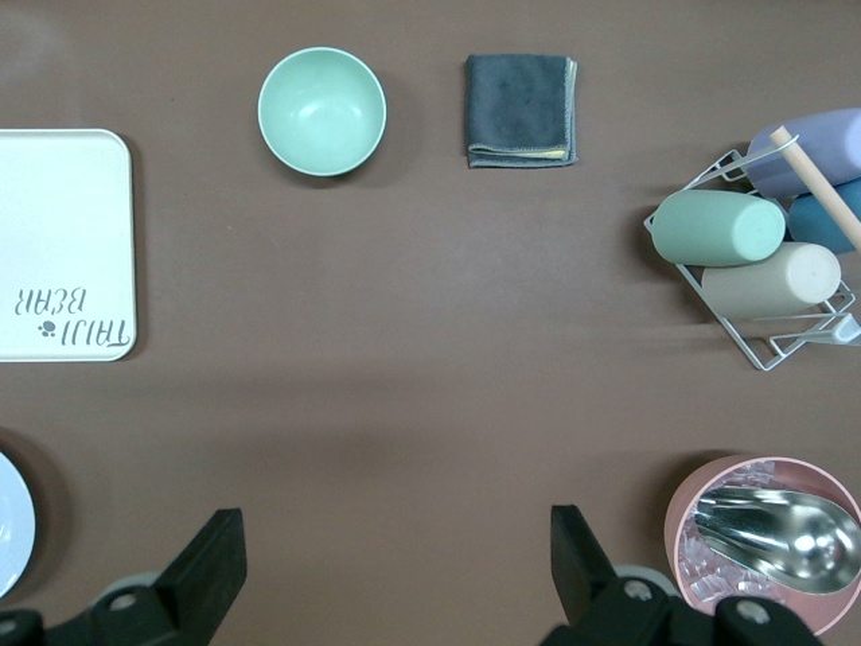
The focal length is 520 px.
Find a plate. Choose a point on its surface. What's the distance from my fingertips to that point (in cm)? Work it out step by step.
Where the fingertips would meet: at (399, 514), depth: about 16.4 cm
Plate: at (67, 228), depth: about 59.9 cm
Forward = object depth - fingertip depth = 59.9 - 16.4 = 43.5 cm
Right of the fingertips: about -41.4 cm
Down from the fingertips: about -17.2 cm
Straight-line distance = sqrt(forward^2 + right^2 + down^2) = sqrt(43.5^2 + (-41.4)^2 + (-17.2)^2) = 62.5 cm
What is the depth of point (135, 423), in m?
0.609
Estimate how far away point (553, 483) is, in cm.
61.3
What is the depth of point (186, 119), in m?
0.597
